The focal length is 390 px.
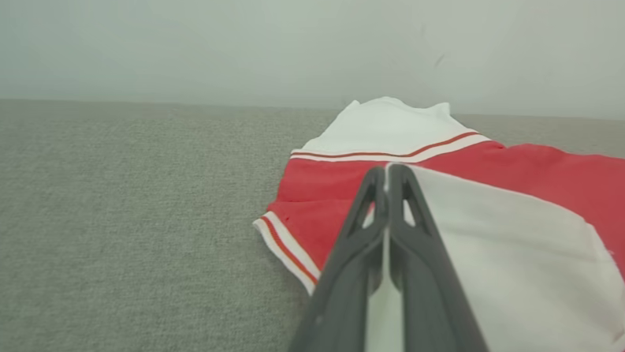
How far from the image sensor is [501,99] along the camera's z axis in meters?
0.525

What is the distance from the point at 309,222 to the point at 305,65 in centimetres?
30.9

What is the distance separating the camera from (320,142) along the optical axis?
29.1 cm

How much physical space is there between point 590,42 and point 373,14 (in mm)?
324

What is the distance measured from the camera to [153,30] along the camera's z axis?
0.438 m

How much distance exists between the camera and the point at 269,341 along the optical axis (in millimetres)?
169

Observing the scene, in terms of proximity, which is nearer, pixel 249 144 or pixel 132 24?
pixel 249 144

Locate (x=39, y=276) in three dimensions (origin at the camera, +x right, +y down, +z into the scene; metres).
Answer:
(-0.120, 0.045, 0.189)

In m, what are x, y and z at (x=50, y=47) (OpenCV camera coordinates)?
(-0.273, -0.136, 0.441)

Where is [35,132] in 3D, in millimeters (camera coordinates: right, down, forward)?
(-187, -30, 289)

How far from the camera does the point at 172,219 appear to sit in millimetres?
220

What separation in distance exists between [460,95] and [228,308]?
452 mm

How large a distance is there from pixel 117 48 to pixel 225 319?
1.245 feet

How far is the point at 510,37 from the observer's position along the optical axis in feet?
1.532

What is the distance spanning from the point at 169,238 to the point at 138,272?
2.3cm

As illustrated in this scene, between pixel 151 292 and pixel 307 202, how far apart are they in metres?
0.088

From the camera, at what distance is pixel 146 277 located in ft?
0.627

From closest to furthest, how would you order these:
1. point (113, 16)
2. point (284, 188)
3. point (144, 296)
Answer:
1. point (144, 296)
2. point (284, 188)
3. point (113, 16)

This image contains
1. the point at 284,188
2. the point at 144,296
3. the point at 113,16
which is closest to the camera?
the point at 144,296

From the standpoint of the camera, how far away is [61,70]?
1.498 ft

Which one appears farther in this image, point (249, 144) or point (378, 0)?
point (378, 0)

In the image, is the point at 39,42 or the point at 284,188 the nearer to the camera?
the point at 284,188

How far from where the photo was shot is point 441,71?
0.491 m
